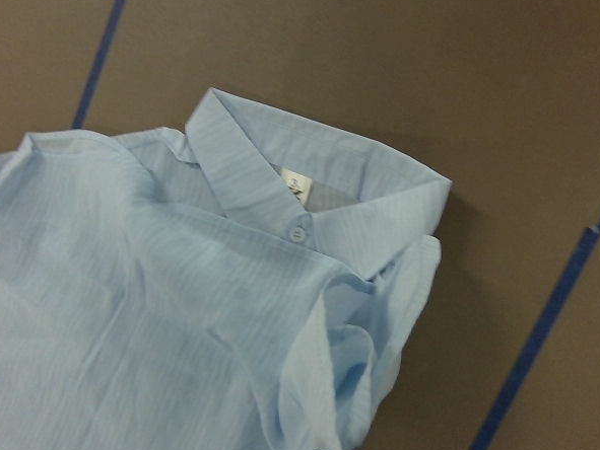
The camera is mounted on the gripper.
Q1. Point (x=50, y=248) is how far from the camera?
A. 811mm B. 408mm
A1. B.

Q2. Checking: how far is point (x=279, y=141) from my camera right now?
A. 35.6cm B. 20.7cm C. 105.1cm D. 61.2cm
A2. A.

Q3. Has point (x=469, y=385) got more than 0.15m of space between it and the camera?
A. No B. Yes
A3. B.

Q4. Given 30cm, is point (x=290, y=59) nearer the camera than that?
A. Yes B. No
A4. B.

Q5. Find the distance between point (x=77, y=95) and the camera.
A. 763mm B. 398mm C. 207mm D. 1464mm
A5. B.

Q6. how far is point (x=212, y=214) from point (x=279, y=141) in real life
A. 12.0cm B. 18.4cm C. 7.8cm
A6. C.

